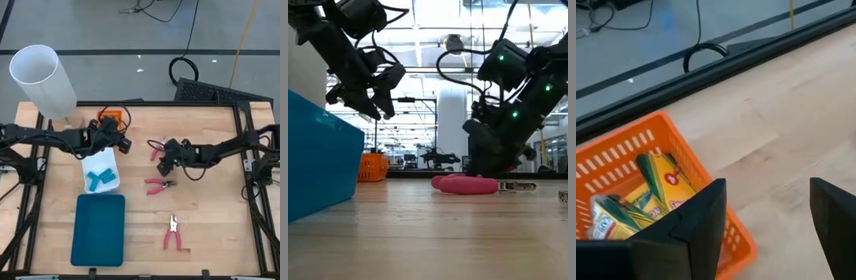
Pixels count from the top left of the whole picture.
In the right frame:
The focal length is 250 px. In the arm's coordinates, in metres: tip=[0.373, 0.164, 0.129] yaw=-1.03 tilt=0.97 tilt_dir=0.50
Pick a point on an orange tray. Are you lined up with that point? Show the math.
Orange tray: at (577, 168)
Where the gripper would land if lowered vertically: (751, 235)
Offset right in the image ≈ -0.147 m
Offset up in the image ≈ 0.058 m
Image right, in the arm's axes = (cos(yaw), sin(yaw)) = (cos(-1.03), sin(-1.03)) = (0.515, -0.857)
Image up, in the arm's axes = (-sin(yaw), cos(yaw)) = (0.857, 0.515)
Move = offset right × image right + offset up × image up = -0.147 × (0.515, -0.857) + 0.058 × (0.857, 0.515) = (-0.026, 0.156) m
New position = tip + move = (0.373, 0.164) + (-0.026, 0.156) = (0.347, 0.320) m
Distance to move = √((-0.026)² + 0.156²) = 0.158 m
Lined up (within 0.02 m)? 0.158 ≥ 0.02, so no
